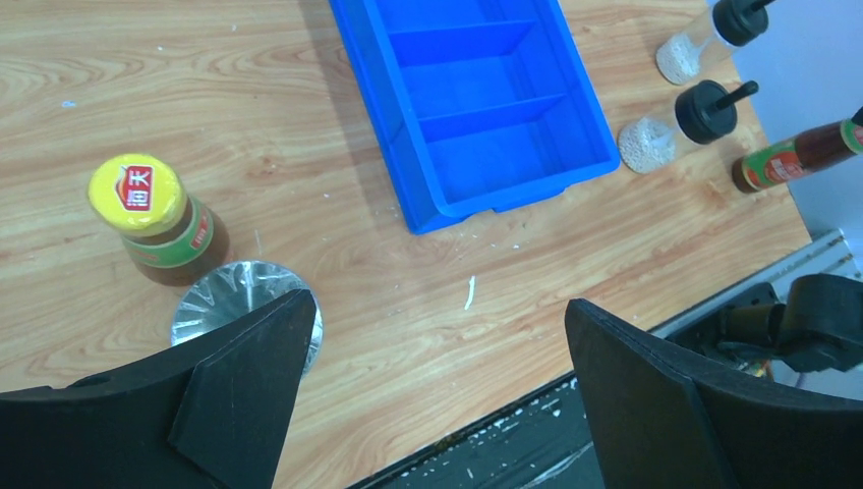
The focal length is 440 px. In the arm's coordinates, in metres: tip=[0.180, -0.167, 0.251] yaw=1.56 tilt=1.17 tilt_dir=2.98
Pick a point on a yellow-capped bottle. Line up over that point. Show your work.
Yellow-capped bottle: pixel (154, 209)
Where the gripper would land: (338, 340)
Offset right in the image ~ -0.101 m
Offset up in the image ~ 0.037 m
Image right, in the arm's axes = (cos(yaw), sin(yaw)) = (cos(1.56), sin(1.56)) = (0.011, 1.000)
Image up, in the arm's axes = (-sin(yaw), cos(yaw)) = (-1.000, 0.011)
Move = offset right * image right + offset up * image up = -0.101 * (0.011, 1.000) + 0.037 * (-1.000, 0.011) = (-0.038, -0.101) m
Target = tip + move = (0.180, -0.167) + (-0.038, -0.101) = (0.142, -0.268) m
Distance to move = sqrt((-0.038)**2 + (-0.101)**2) = 0.108 m
Already lined up (within 0.02 m)? 0.108 >= 0.02, so no
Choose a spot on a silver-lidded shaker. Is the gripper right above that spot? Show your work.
Silver-lidded shaker: pixel (239, 300)
Where the gripper would land: (338, 340)
Offset right in the image ~ -0.068 m
Offset up in the image ~ 0.008 m
Image right, in the arm's axes = (cos(yaw), sin(yaw)) = (cos(1.56), sin(1.56)) = (0.011, 1.000)
Image up, in the arm's axes = (-sin(yaw), cos(yaw)) = (-1.000, 0.011)
Move = offset right * image right + offset up * image up = -0.068 * (0.011, 1.000) + 0.008 * (-1.000, 0.011) = (-0.009, -0.068) m
Target = tip + move = (0.180, -0.167) + (-0.009, -0.068) = (0.171, -0.235) m
Distance to move = sqrt((-0.009)**2 + (-0.068)**2) = 0.069 m
Lined up (within 0.02 m)? 0.069 >= 0.02, so no
